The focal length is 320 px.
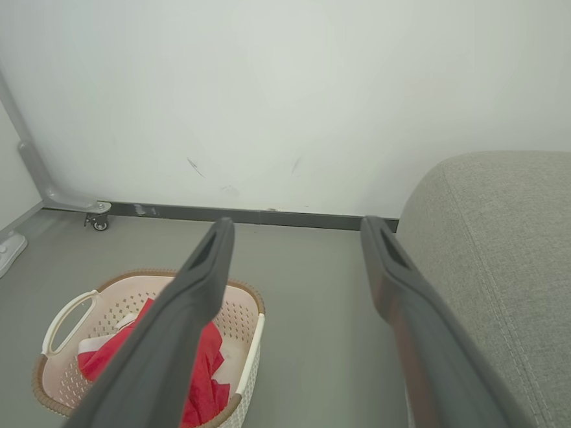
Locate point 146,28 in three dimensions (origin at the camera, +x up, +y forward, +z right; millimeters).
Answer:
(363, 612, -270)

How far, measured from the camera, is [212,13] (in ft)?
1.902

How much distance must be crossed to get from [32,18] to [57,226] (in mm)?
529

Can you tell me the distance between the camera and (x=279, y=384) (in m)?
0.529

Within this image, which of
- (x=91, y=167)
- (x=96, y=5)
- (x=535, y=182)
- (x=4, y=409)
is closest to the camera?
(x=535, y=182)

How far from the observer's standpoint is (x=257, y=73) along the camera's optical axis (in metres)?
0.633

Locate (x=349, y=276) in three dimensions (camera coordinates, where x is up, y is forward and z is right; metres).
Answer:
(-0.141, 0.717, 0.144)

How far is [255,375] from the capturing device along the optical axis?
0.439 metres

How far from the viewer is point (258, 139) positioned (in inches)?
28.37

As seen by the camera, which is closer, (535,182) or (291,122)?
(535,182)

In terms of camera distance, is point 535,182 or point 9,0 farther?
point 9,0

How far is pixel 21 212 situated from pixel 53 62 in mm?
388

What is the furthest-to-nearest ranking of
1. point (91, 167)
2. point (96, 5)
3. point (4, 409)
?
point (91, 167)
point (96, 5)
point (4, 409)

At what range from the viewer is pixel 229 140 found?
2.400 ft

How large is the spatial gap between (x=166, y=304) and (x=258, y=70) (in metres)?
0.634

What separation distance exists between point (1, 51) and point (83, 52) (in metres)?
0.212

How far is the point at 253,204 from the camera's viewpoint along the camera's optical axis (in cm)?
83.3

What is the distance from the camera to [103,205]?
0.847 meters

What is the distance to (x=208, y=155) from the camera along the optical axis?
2.505 ft

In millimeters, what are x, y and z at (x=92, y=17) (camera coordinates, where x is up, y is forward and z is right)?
(392, 615, -383)

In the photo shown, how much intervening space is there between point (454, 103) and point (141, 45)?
2.056 feet

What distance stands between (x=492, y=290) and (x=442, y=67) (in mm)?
463

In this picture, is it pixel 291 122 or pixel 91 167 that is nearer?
pixel 291 122
